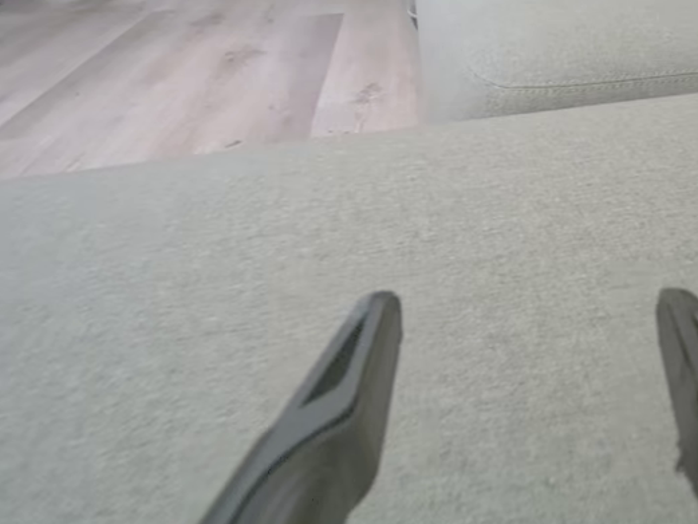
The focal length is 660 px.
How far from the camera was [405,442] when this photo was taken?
17.9 cm

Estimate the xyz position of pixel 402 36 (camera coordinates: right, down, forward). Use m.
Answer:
(0.155, -0.657, 1.928)

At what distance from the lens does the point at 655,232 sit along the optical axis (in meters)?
0.230

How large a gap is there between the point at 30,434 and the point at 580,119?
0.932 feet

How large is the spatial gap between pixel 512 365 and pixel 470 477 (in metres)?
0.040

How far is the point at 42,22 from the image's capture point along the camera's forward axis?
2.629m

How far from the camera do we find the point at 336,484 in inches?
3.10

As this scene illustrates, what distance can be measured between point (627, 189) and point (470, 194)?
0.068 m

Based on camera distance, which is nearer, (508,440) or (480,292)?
(508,440)

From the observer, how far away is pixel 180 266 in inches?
11.00

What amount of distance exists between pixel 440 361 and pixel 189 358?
3.19 inches

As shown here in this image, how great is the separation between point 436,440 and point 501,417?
19 mm

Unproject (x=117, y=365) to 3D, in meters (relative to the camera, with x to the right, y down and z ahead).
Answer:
(-0.072, 0.033, 0.234)

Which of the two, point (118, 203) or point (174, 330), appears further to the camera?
point (118, 203)

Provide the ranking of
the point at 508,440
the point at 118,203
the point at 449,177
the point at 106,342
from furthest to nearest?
the point at 118,203
the point at 449,177
the point at 106,342
the point at 508,440

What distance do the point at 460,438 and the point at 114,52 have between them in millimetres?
2175

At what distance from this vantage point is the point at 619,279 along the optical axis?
21.2 cm

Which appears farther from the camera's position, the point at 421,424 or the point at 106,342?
the point at 106,342

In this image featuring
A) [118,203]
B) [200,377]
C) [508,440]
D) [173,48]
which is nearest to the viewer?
[508,440]

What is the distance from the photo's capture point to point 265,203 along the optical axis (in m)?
0.315

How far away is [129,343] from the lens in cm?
24.1

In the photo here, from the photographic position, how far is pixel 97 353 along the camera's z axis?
24.2 cm

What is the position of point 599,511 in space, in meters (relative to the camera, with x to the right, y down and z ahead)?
(0.059, 0.060, 0.148)
